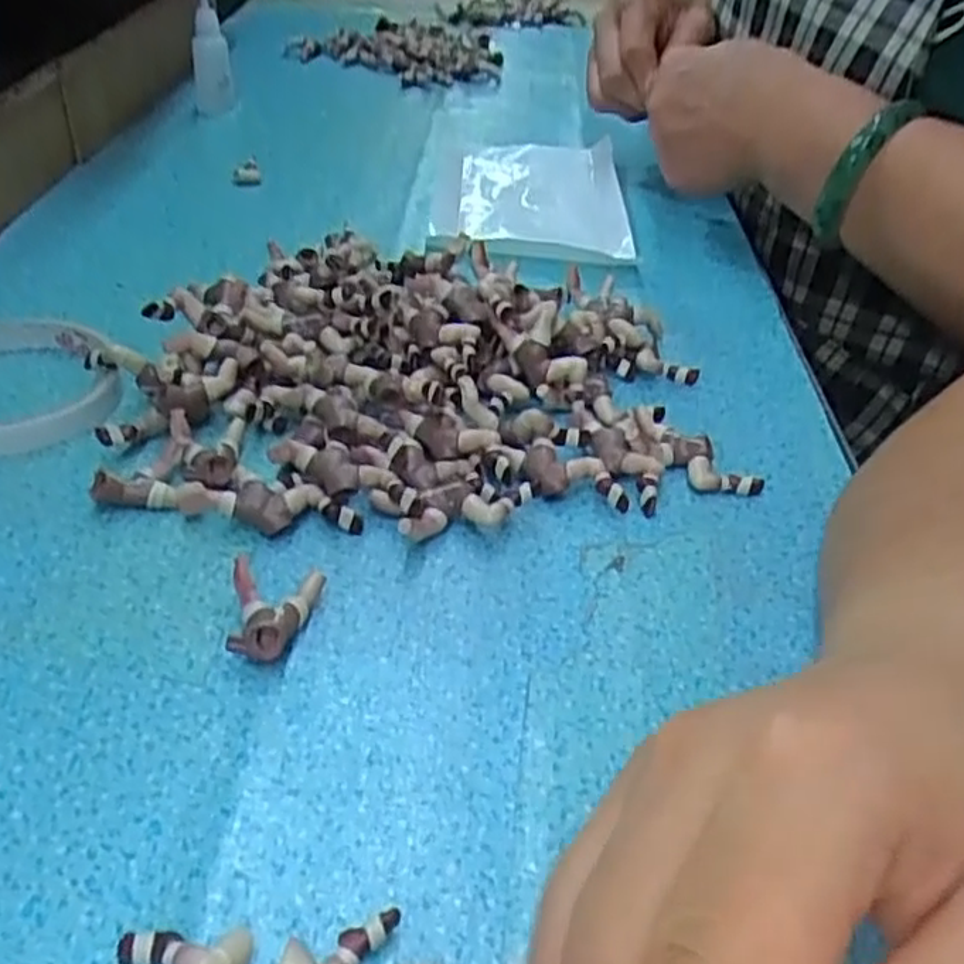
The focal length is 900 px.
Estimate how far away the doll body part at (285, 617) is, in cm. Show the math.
Opposite edges: (247, 556), (227, 650)
Physical size ≈ 2.9 cm
Size in pixels = √((247 - 227)² + (650 - 556)²) = 96 px
Depth = focal length · physical size / size in pixels = 900 · 2.9 / 96 = 27.2 cm
